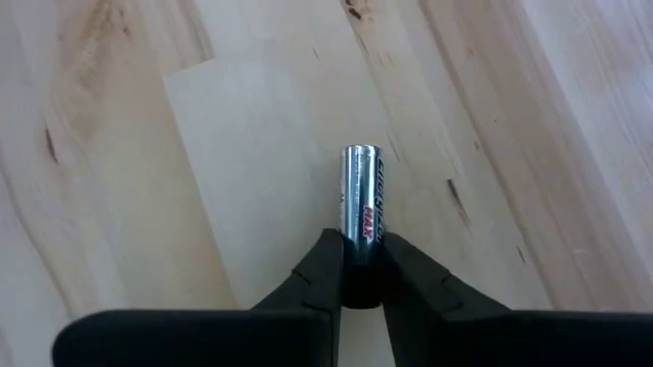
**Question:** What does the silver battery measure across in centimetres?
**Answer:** 1.2 cm or so.

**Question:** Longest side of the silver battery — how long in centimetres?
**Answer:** Around 3.3 cm, longest side.

